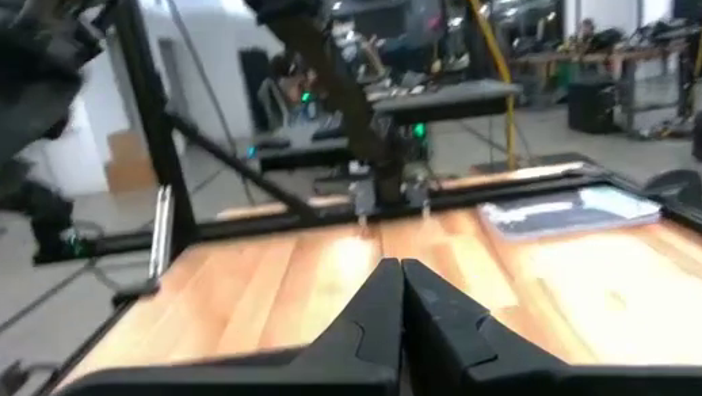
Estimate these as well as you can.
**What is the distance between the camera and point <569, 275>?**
about 483 mm

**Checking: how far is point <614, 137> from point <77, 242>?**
about 4968 mm

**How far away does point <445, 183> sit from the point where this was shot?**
about 866 mm

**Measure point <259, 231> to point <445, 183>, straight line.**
about 369 mm

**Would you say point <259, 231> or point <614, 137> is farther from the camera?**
point <614, 137>

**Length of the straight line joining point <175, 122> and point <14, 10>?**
about 526 mm

